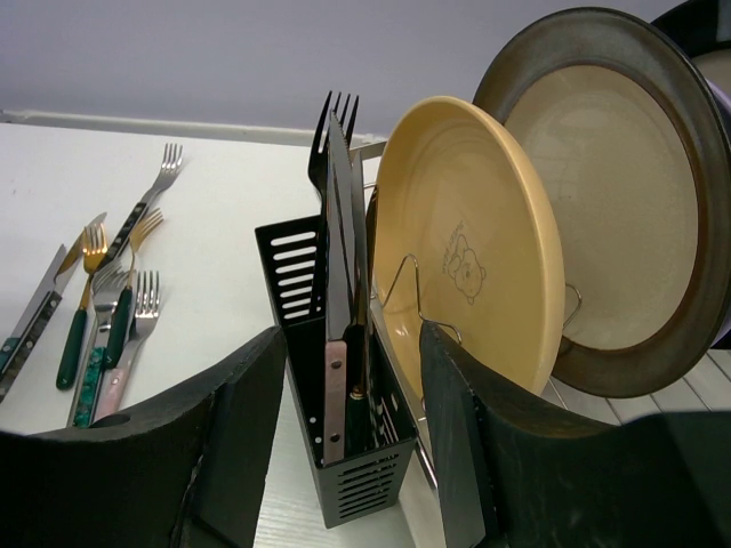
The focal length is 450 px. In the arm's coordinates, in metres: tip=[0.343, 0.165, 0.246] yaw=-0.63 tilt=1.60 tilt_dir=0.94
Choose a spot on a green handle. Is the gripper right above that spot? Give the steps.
Green handle: at (72, 351)
Where the gripper would land: (383, 514)
Gap right in the picture ≈ -0.275 m
Gap up in the picture ≈ 0.133 m
Picture right, in the arm's axes = (cos(yaw), sin(yaw)) = (cos(-0.63), sin(-0.63)) = (0.808, -0.589)
Picture up, in the arm's axes = (-sin(yaw), cos(yaw)) = (0.589, 0.808)
Move = gap right · picture right + gap up · picture up = -0.275 · (0.808, -0.589) + 0.133 · (0.589, 0.808) = (-0.144, 0.269) m
Goal = tip + move = (0.343, 0.165) + (-0.144, 0.269) = (0.199, 0.434) m
Distance to move = √((-0.144)² + 0.269²) = 0.305 m
Lined up (within 0.02 m)? 0.305 ≥ 0.02, so no
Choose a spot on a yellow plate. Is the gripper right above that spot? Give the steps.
Yellow plate: at (463, 202)
Where the gripper would land: (383, 514)
Gap right in the picture ≈ 0.059 m
Gap up in the picture ≈ 0.131 m
Picture right, in the arm's axes = (cos(yaw), sin(yaw)) = (cos(-0.63), sin(-0.63)) = (0.808, -0.589)
Picture up, in the arm's axes = (-sin(yaw), cos(yaw)) = (0.589, 0.808)
Move = gap right · picture right + gap up · picture up = 0.059 · (0.808, -0.589) + 0.131 · (0.589, 0.808) = (0.125, 0.071) m
Goal = tip + move = (0.343, 0.165) + (0.125, 0.071) = (0.468, 0.236) m
Distance to move = √(0.125² + 0.071²) = 0.144 m
Lined up (within 0.02 m)? 0.144 ≥ 0.02, so no
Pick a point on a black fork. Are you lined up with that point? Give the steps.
Black fork: at (318, 153)
Where the gripper would land: (383, 514)
Gap right in the picture ≈ -0.027 m
Gap up in the picture ≈ 0.158 m
Picture right, in the arm's axes = (cos(yaw), sin(yaw)) = (cos(-0.63), sin(-0.63)) = (0.808, -0.589)
Picture up, in the arm's axes = (-sin(yaw), cos(yaw)) = (0.589, 0.808)
Move = gap right · picture right + gap up · picture up = -0.027 · (0.808, -0.589) + 0.158 · (0.589, 0.808) = (0.071, 0.144) m
Goal = tip + move = (0.343, 0.165) + (0.071, 0.144) = (0.414, 0.309) m
Distance to move = √(0.071² + 0.144²) = 0.161 m
Lined up (within 0.02 m)? 0.161 ≥ 0.02, so no
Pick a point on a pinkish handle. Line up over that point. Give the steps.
Pinkish handle: at (112, 388)
Where the gripper would land: (383, 514)
Gap right in the picture ≈ -0.227 m
Gap up in the picture ≈ 0.097 m
Picture right, in the arm's axes = (cos(yaw), sin(yaw)) = (cos(-0.63), sin(-0.63)) = (0.808, -0.589)
Picture up, in the arm's axes = (-sin(yaw), cos(yaw)) = (0.589, 0.808)
Move = gap right · picture right + gap up · picture up = -0.227 · (0.808, -0.589) + 0.097 · (0.589, 0.808) = (-0.126, 0.212) m
Goal = tip + move = (0.343, 0.165) + (-0.126, 0.212) = (0.217, 0.377) m
Distance to move = √((-0.126)² + 0.212²) = 0.247 m
Lined up before moving (within 0.02 m)? 0.247 ≥ 0.02, so no
